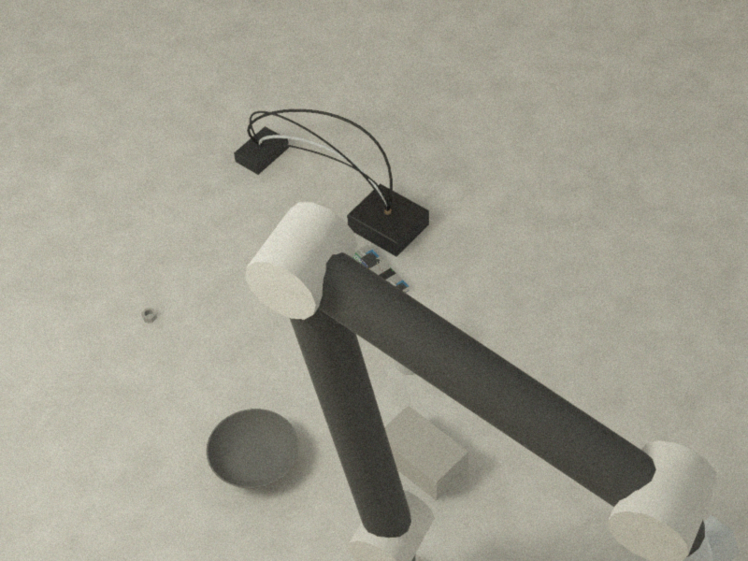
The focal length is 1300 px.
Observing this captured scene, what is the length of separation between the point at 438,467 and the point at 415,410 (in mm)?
119

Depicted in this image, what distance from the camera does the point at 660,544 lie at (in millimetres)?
1464

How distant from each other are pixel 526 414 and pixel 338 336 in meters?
0.263

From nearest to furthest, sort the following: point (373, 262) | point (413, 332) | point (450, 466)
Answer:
point (413, 332), point (450, 466), point (373, 262)

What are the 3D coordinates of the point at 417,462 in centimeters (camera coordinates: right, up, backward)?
(7.4, -30.8, -219.3)

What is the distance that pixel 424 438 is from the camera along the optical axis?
222.2cm

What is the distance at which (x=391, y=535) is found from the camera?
6.249 ft

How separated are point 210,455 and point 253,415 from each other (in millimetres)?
108

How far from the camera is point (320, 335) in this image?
1.584 metres

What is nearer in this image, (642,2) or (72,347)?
(72,347)

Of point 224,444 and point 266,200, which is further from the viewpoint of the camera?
point 266,200

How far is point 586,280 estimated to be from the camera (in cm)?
251.4

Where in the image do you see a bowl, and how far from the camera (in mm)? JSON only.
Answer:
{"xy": [251, 448], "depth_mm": 2288}

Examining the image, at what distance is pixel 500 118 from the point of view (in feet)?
9.190

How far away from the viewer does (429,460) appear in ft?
7.202

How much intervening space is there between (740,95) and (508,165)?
0.556m

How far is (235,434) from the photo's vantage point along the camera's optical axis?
7.521 ft

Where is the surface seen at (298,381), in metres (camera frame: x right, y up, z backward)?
(-0.138, -0.185, -2.381)
